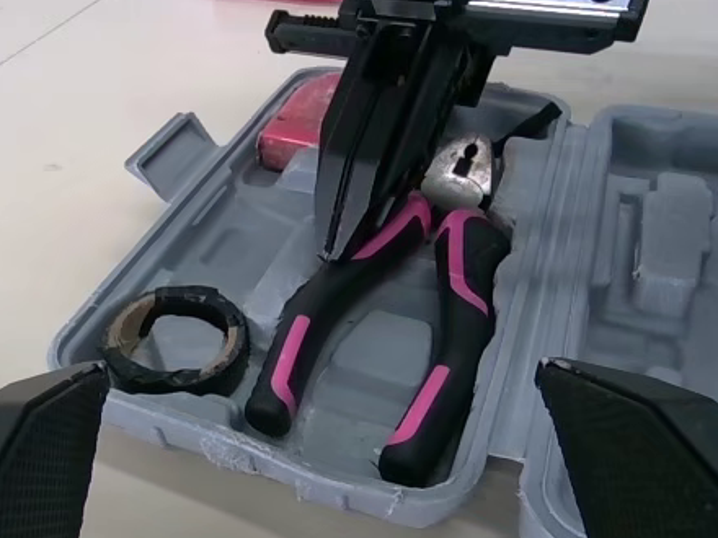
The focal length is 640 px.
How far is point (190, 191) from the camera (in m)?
0.225
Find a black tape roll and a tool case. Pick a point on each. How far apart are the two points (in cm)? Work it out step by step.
Black tape roll: at (196, 302), depth ≈ 19.2 cm
Tool case: at (653, 217), depth ≈ 20.5 cm
Difference in the image plane ≈ 15.0 cm
Depth difference = 20.5 − 19.2 = 1.3 cm
Distance = √(difference in the image plane² + depth difference²) = √(15.0² + 1.3²) = 15.1 cm
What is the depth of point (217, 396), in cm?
17.1
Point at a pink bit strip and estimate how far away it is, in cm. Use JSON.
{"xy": [413, 418], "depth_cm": 15.6}
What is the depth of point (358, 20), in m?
0.198
